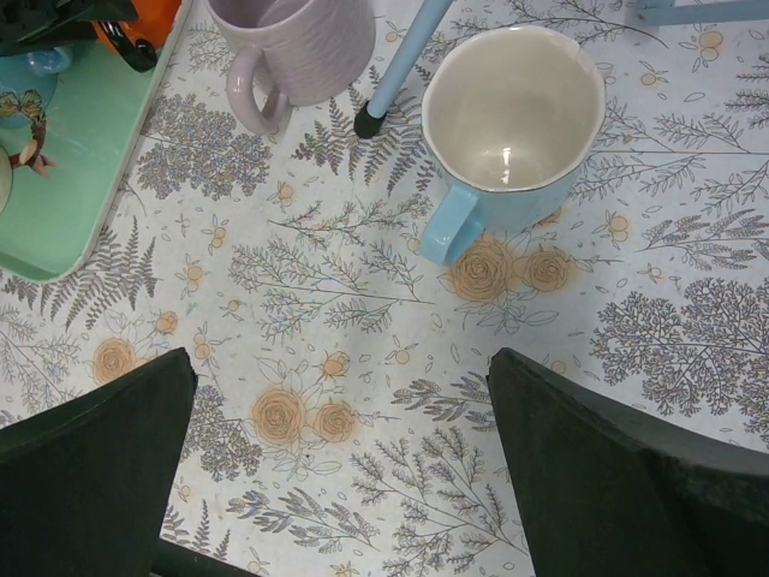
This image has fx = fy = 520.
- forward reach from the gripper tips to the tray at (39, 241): 9.4 inches
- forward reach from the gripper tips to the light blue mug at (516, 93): 7.0 inches
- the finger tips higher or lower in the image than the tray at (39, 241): lower
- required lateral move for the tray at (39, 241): left
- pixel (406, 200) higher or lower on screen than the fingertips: higher
